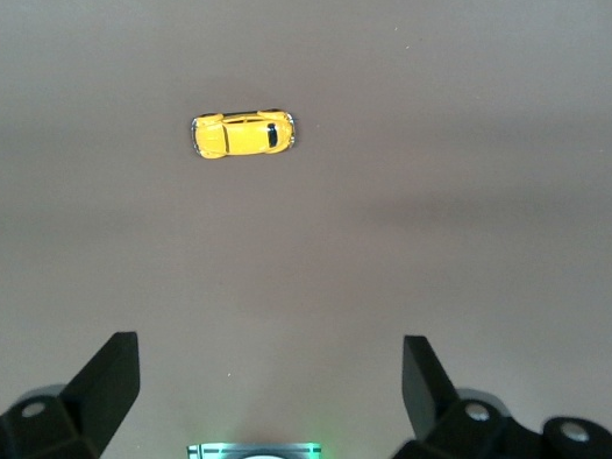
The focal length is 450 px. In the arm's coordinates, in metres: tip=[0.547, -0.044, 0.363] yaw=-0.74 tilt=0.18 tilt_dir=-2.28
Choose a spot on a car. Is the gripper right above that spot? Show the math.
Car: pixel (267, 132)
Where the gripper would land: (288, 144)
Gap right in the picture ≈ -0.023 m
Gap up in the picture ≈ 0.017 m
Picture right, in the arm's axes = (cos(yaw), sin(yaw)) = (cos(-0.74), sin(-0.74)) = (0.738, -0.674)
Picture up, in the arm's axes = (-sin(yaw), cos(yaw)) = (0.674, 0.738)
Move = gap right * picture right + gap up * picture up = -0.023 * (0.738, -0.674) + 0.017 * (0.674, 0.738) = (-0.006, 0.028) m
Target = tip + move = (0.547, -0.044) + (-0.006, 0.028) = (0.541, -0.016) m
Length of the move = sqrt((-0.006)^2 + 0.028^2) = 0.029 m
Lined up (within 0.02 m)? 0.029 >= 0.02, so no
